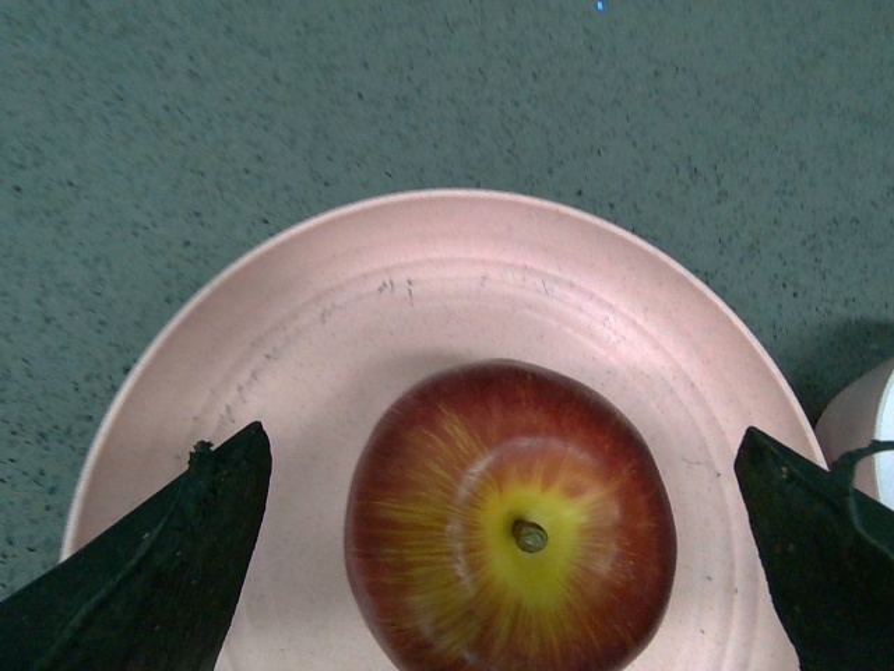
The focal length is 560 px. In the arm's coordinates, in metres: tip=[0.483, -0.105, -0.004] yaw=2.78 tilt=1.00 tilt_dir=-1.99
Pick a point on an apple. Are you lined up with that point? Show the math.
Apple: at (510, 534)
Where the gripper would land if lowered straight down: (489, 463)
Offset right in the picture ≈ 0.004 m
Offset up in the picture ≈ -0.013 m
Picture right, in the arm's axes = (cos(yaw), sin(yaw)) = (cos(2.78), sin(2.78)) = (-0.935, 0.354)
Picture up, in the arm's axes = (-sin(yaw), cos(yaw)) = (-0.354, -0.935)
Move = offset right × picture right + offset up × picture up = 0.004 × (-0.935, 0.354) + (-0.013) × (-0.354, -0.935) = (0.001, 0.014) m
New position = tip + move = (0.483, -0.105) + (0.001, 0.014) = (0.484, -0.091) m
Length of the move = √(0.001² + 0.014²) = 0.014 m
Lined up (within 0.02 m)? 0.014 < 0.02, so yes
